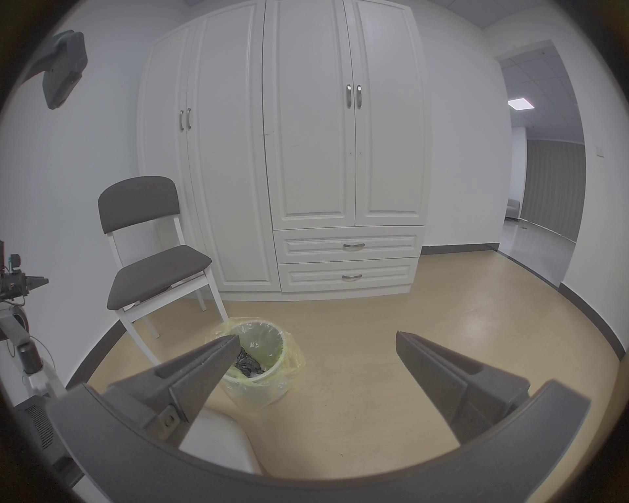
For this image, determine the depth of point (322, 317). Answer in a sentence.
The depth of point (322, 317) is 34.0 inches.
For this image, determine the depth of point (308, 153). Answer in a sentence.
The depth of point (308, 153) is 26.6 inches.
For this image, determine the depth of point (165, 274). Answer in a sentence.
The depth of point (165, 274) is 17.1 inches.
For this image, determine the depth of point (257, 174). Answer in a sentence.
The depth of point (257, 174) is 27.7 inches.
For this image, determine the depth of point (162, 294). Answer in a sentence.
The depth of point (162, 294) is 16.9 inches.
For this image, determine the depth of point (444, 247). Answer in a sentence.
The depth of point (444, 247) is 57.1 inches.
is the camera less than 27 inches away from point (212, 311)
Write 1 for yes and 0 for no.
0
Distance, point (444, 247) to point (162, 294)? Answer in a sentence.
The distance from point (444, 247) to point (162, 294) is 81.8 inches.
